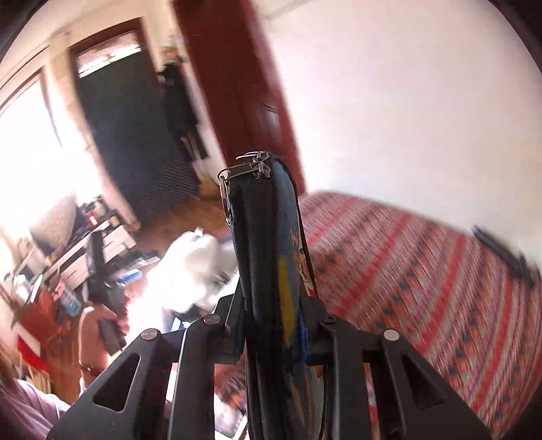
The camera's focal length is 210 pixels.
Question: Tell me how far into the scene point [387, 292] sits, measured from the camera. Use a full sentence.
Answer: In this image, the depth of point [387, 292] is roughly 41.7 cm.

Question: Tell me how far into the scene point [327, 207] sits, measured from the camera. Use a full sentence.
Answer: In this image, the depth of point [327, 207] is roughly 75.6 cm.

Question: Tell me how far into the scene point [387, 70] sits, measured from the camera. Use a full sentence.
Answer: In this image, the depth of point [387, 70] is roughly 38.5 cm.

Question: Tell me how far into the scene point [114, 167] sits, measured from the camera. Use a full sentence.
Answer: In this image, the depth of point [114, 167] is roughly 174.4 cm.

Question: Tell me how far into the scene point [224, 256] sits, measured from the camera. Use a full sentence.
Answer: In this image, the depth of point [224, 256] is roughly 47.6 cm.

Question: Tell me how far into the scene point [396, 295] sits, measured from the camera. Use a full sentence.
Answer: In this image, the depth of point [396, 295] is roughly 40.3 cm.

